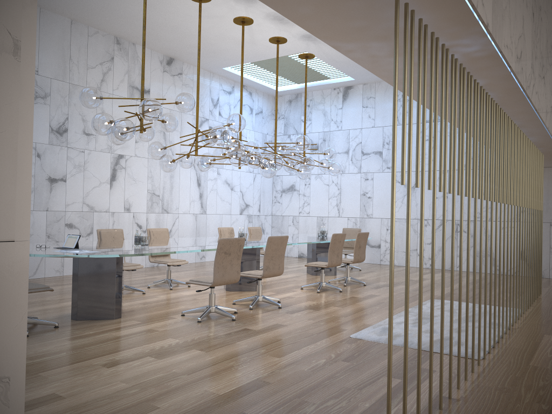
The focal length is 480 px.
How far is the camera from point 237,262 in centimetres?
596

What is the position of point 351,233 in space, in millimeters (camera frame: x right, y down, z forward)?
(1844, 654, 11721)

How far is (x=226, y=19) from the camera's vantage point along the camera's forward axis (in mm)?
9166

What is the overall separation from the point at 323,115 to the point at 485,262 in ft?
33.5

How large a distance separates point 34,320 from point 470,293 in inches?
266

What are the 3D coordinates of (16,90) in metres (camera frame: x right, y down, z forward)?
(-0.33, -0.15, 0.61)

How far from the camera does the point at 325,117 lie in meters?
14.1

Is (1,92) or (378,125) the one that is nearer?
(1,92)

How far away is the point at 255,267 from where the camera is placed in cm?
797

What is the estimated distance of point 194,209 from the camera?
12.2m

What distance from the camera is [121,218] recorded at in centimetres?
1036

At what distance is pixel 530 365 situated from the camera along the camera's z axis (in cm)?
427

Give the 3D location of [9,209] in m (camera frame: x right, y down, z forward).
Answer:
(-0.34, 0.00, 0.60)

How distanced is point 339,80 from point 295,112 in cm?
190

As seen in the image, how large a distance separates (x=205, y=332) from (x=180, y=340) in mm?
396

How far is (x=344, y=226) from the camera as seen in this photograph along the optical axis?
44.7 feet

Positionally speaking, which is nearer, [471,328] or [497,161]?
[497,161]

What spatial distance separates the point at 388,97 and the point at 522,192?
720 cm

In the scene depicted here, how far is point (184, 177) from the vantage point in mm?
11895

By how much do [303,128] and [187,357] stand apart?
1101cm

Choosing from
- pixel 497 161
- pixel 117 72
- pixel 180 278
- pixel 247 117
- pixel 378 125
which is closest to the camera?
pixel 497 161

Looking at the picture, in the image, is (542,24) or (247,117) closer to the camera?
(542,24)

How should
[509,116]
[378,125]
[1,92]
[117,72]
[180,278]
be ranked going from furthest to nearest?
[378,125] > [117,72] > [180,278] > [509,116] > [1,92]
